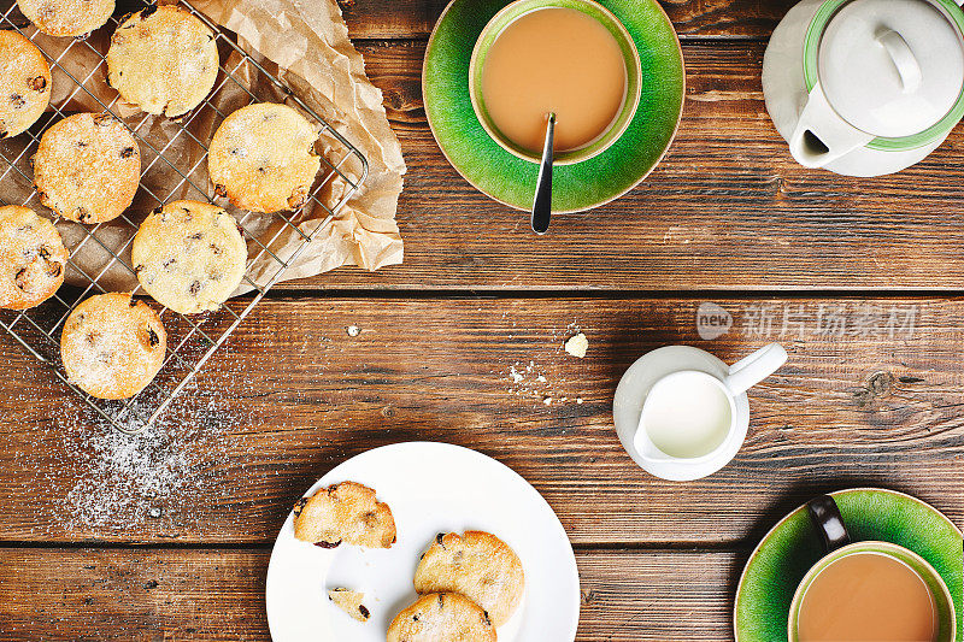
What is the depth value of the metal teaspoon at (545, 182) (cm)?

About 55.8 cm.

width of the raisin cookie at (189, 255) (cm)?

6.6 cm wide.

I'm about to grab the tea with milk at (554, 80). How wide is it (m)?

The tea with milk at (554, 80): about 0.082 m.

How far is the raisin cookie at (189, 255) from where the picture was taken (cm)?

That's 56.0 cm.

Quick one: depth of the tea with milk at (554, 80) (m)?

The depth is 0.562 m.

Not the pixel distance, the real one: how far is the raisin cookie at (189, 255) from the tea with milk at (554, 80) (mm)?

I'd say 230 mm.

